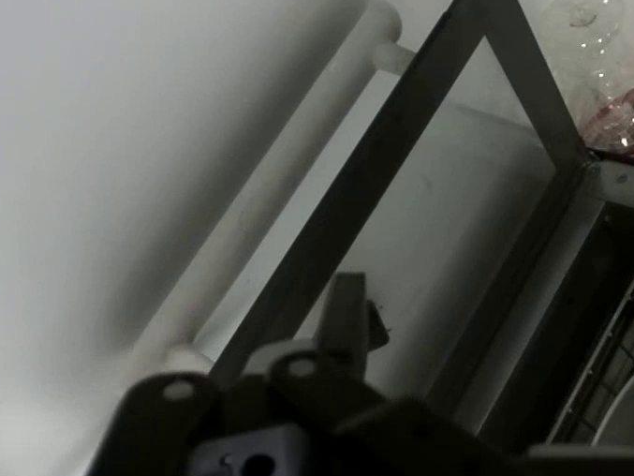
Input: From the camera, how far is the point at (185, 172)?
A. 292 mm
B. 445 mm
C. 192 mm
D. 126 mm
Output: A. 292 mm
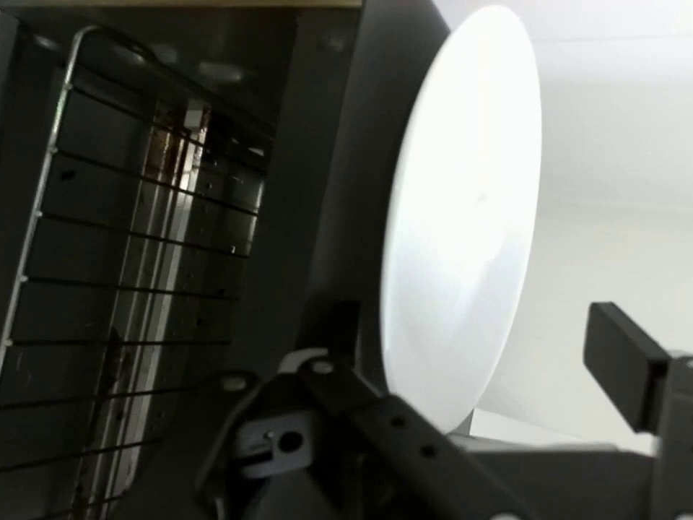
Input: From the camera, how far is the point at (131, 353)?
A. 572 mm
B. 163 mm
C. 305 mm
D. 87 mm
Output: C. 305 mm
